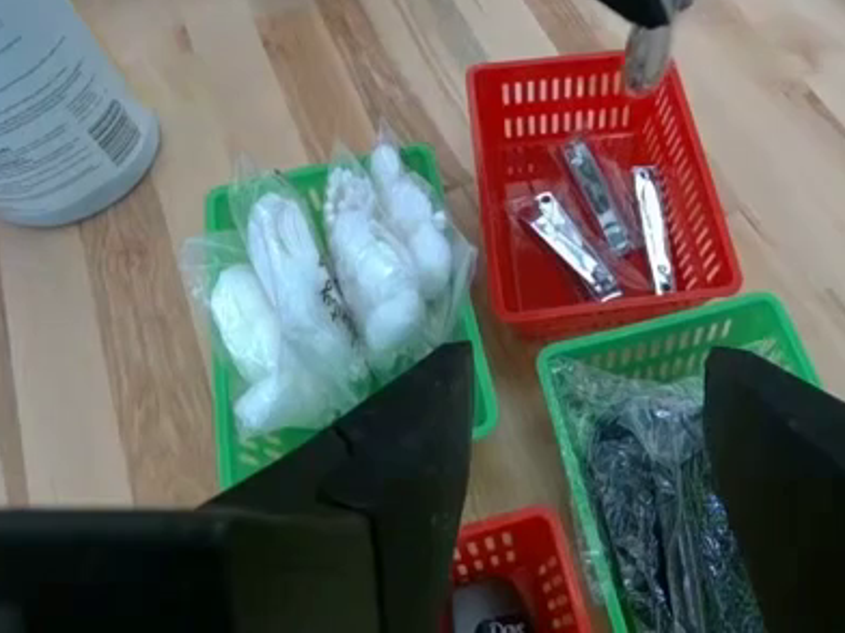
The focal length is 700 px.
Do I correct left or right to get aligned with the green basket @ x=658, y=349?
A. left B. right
B

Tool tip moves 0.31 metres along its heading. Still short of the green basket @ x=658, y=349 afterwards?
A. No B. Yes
A

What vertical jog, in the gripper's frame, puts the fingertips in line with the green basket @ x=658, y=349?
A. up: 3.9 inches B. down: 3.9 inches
B

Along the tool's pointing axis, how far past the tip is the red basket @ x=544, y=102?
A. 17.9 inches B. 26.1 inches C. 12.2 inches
C

